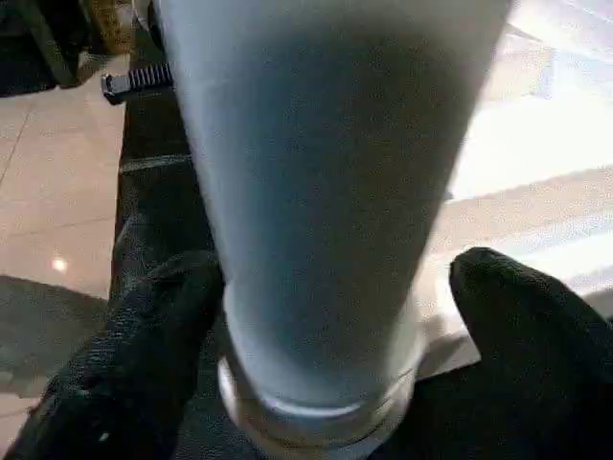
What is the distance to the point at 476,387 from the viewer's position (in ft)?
0.467

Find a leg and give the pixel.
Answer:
[316, 192]
